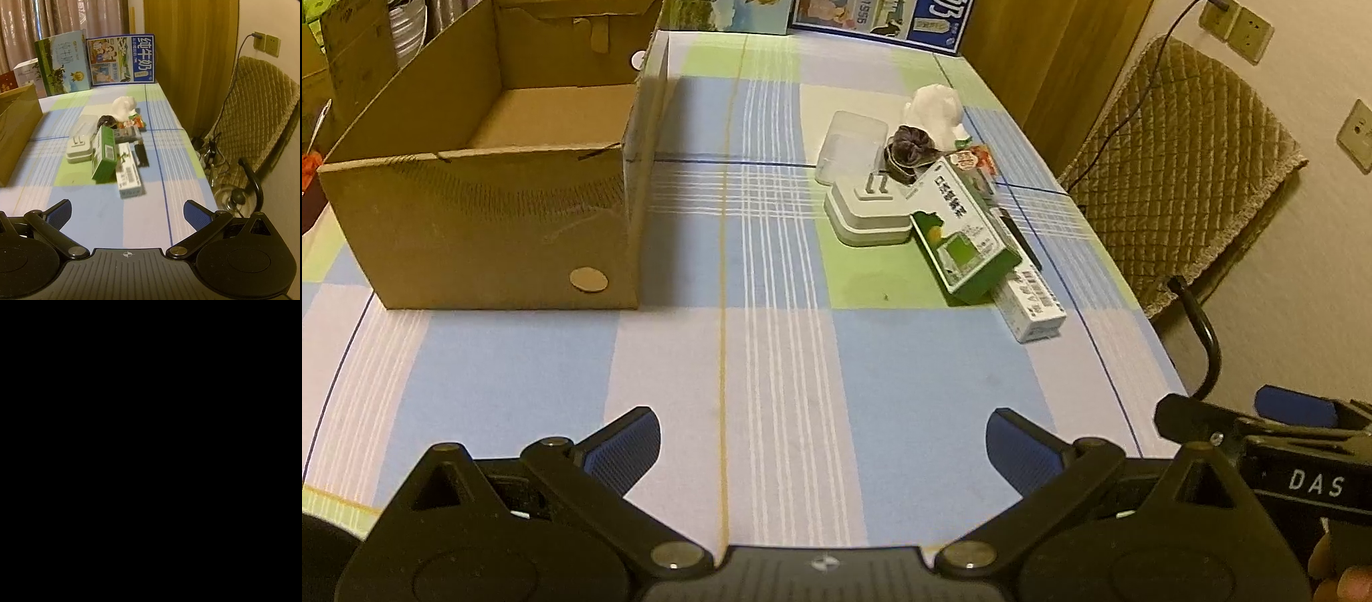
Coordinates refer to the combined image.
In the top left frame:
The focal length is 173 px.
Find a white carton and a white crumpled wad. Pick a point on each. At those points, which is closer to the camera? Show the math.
White carton: at (129, 177), depth ≈ 30.9 cm
White crumpled wad: at (124, 107), depth ≈ 48.2 cm
Comparison: 30.9 < 48.2
Closer: white carton
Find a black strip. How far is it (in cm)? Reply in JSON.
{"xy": [141, 154], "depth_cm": 38.1}
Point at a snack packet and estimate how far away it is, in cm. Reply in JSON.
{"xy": [131, 122], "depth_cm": 45.1}
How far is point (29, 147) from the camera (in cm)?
44.2
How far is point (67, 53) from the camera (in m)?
0.573
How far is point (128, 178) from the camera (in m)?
0.308
